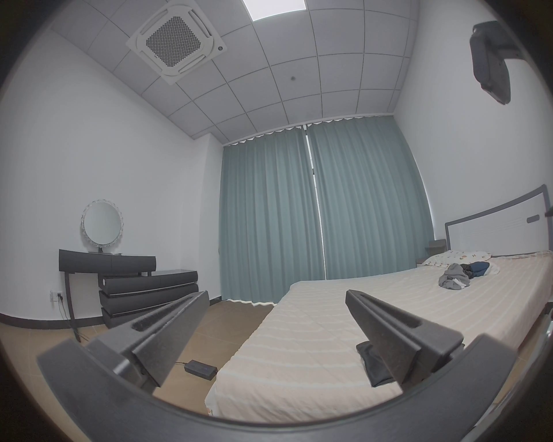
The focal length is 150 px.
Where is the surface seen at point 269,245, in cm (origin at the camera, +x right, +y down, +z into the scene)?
(-8.7, 35.4, 218.3)

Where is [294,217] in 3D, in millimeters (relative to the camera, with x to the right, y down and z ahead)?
(270, -51, 2139)

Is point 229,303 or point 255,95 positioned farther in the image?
point 229,303

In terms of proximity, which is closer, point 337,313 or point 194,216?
point 337,313

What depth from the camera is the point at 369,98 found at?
170.9 centimetres

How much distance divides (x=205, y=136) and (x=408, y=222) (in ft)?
11.84

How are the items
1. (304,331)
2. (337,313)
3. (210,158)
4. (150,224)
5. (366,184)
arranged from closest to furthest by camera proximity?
(304,331)
(337,313)
(150,224)
(366,184)
(210,158)

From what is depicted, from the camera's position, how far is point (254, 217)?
232.8cm

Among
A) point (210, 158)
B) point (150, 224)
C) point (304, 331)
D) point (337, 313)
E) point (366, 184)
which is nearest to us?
point (304, 331)

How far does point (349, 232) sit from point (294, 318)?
1.53m

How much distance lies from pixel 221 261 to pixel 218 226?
1.908ft

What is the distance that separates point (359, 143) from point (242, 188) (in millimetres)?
2067

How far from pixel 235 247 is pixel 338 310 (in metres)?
1.88

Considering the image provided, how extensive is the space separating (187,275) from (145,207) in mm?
1050

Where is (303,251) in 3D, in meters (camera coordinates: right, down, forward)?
(0.379, 0.427, 2.023)

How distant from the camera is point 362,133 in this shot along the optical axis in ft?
6.71

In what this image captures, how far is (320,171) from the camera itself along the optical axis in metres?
2.15

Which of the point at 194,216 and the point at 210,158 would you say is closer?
the point at 194,216

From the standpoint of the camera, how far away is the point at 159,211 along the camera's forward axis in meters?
1.76

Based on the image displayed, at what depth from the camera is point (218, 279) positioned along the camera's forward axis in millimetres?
2252

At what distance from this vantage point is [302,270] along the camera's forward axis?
78.00 inches

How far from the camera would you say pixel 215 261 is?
2.25 meters

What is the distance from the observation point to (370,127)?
202.1cm
